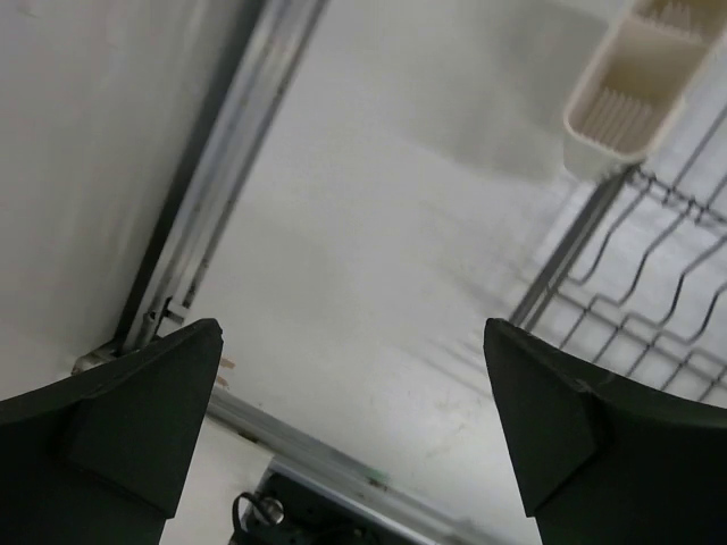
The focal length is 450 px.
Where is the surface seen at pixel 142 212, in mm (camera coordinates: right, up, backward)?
(-216, 64, -427)

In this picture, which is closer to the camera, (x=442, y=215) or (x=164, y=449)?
(x=164, y=449)

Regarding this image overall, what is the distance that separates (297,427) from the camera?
422mm

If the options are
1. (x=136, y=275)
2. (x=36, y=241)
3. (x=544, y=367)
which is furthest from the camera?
(x=136, y=275)

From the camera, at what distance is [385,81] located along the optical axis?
1.169ft

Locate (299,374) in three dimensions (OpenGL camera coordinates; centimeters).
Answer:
(-6.2, -8.8, -41.1)

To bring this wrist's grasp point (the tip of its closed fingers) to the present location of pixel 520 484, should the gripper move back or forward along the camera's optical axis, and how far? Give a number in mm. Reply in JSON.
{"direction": "back", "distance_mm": 32}

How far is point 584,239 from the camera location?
360 millimetres

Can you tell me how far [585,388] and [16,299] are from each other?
0.38 meters

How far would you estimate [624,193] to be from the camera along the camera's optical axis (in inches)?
13.82

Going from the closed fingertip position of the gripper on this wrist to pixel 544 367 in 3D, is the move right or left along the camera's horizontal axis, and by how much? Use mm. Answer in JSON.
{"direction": "right", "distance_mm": 46}

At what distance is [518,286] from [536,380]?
28.6cm

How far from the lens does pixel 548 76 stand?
0.34 meters

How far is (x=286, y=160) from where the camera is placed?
1.234 feet

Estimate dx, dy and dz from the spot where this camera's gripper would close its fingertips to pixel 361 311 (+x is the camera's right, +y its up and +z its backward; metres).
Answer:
(0.001, -0.013, -0.245)

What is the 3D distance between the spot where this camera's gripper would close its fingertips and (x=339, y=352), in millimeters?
260

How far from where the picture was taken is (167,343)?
4.61 inches

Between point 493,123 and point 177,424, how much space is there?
0.33m

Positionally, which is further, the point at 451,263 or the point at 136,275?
the point at 136,275

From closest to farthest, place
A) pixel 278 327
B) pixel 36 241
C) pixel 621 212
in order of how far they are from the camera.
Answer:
1. pixel 36 241
2. pixel 621 212
3. pixel 278 327

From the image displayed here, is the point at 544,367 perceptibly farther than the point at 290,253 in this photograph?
No

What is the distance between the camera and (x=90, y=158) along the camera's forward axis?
0.33 metres

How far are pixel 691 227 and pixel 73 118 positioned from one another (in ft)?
1.52

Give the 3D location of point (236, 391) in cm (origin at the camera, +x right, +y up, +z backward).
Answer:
(-12.3, -10.7, -42.1)

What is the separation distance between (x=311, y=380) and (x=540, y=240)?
0.24 metres

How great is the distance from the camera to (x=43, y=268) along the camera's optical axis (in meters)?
0.34
